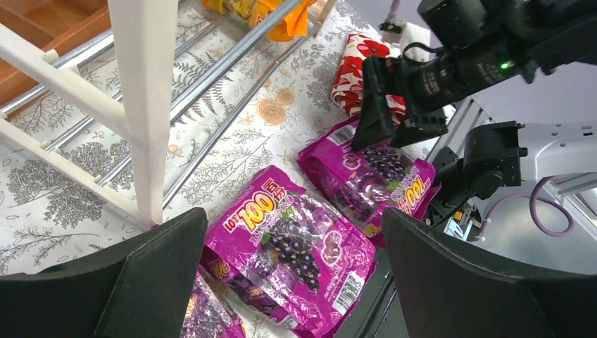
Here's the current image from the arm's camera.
### Splitting the image down the middle, would the right piece hold less or more of the brown compartmented tray at [56, 24] than the left piece?
less

### If you stood beside the camera facing the same way as the lens, which side is the brown compartmented tray at [56, 24] on, left or right?
left

### In the camera image, with column numbers increasing leftward, does the barcode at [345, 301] have a larger or smaller column number than the gripper?
smaller

